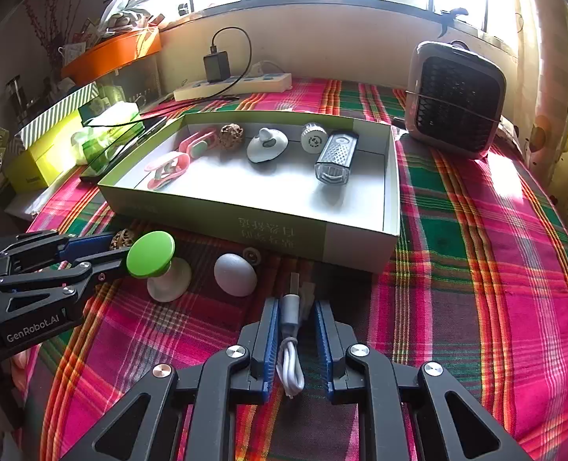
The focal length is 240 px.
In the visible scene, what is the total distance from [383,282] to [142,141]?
35.5cm

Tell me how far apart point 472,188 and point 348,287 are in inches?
7.16

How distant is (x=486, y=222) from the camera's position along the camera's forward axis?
0.519 feet

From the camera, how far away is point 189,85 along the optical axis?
1.472 feet

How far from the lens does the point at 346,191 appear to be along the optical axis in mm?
186

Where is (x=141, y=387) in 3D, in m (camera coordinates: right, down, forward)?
(-0.045, 0.047, 0.053)

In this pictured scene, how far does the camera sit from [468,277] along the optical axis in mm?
127

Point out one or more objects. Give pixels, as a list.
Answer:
- white USB cable [291, 334]

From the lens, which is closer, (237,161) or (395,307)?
(395,307)

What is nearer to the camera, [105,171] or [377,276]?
[377,276]

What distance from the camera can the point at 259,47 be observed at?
0.438 m

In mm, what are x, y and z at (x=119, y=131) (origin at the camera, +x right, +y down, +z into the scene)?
(-278, -171, 316)

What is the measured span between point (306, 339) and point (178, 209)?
113 millimetres

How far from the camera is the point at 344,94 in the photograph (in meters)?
0.384

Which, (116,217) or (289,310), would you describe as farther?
(116,217)

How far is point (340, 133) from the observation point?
20.9 centimetres

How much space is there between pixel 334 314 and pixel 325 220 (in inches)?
1.99

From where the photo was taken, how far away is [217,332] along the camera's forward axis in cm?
11.9
